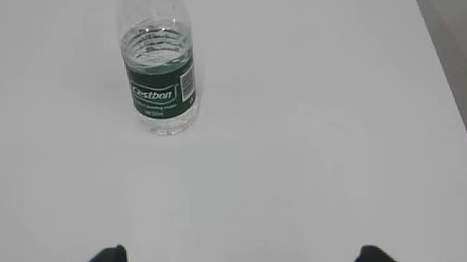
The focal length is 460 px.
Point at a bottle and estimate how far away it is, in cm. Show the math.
Position in the image: (154, 23)
Edge pixels: (121, 48), (191, 41)
Apparent size = √((191 − 121)² + (48 − 41)²) = 70 px
Actual size ≈ 5.6 cm
Depth = focal length × actual size ÷ apparent size = 460 × 5.6 ÷ 70 = 36.8 cm
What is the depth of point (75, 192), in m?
0.40
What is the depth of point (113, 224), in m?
0.38
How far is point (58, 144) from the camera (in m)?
0.43
